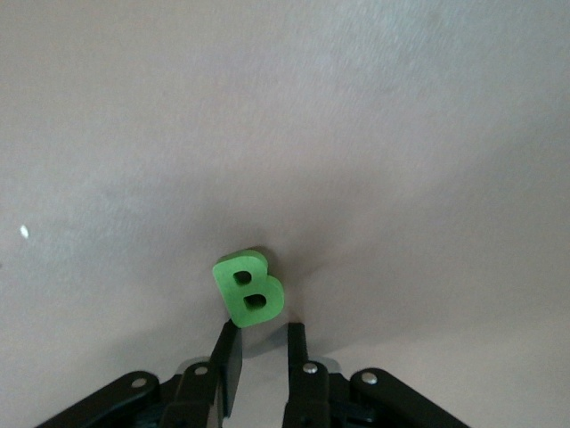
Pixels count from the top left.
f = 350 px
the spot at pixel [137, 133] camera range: 0.141 meters
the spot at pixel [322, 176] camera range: 0.142 meters
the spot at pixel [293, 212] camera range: 0.145 meters
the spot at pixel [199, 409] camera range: 0.090 meters
